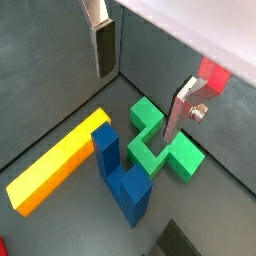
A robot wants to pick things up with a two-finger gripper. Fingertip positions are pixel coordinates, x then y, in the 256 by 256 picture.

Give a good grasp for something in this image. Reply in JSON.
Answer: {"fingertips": [[88, 175], [135, 152]]}

